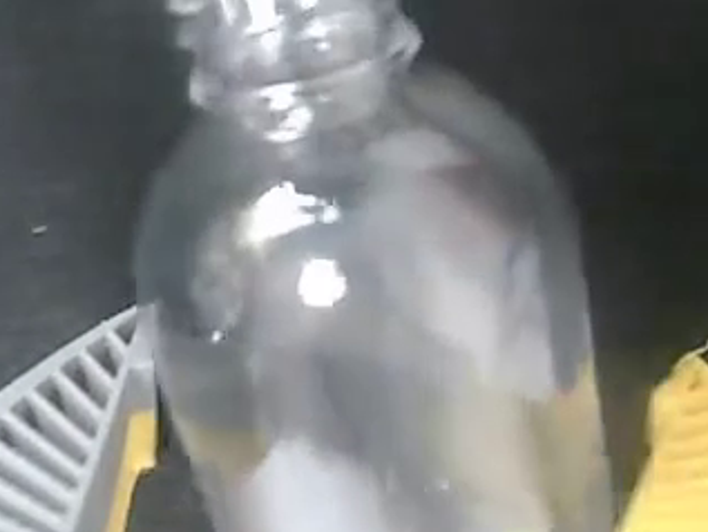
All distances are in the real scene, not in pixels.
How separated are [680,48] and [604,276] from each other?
2.9 cm

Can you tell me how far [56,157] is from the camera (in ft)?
0.376

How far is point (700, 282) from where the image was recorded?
5.03 inches

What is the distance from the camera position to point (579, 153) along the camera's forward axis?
11.8 centimetres

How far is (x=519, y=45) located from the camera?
11.2 centimetres

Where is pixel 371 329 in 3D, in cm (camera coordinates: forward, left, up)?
(11.0, -0.2, -0.7)

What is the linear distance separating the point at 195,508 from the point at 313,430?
0.036 metres

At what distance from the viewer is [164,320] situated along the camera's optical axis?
11.6cm

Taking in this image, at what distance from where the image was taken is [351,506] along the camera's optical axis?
11.4 centimetres

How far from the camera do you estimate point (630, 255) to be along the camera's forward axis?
0.125m

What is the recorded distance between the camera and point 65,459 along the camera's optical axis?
0.102 metres

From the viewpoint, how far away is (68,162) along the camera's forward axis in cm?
11.5

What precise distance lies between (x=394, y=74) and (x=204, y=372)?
1.56 inches

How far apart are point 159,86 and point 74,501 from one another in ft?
0.147

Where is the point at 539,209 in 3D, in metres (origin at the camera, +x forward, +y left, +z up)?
(0.115, -0.021, 0.006)

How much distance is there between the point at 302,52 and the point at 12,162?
0.038m

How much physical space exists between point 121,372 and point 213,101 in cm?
3.3

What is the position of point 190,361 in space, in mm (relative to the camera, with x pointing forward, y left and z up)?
(115, 19, -11)
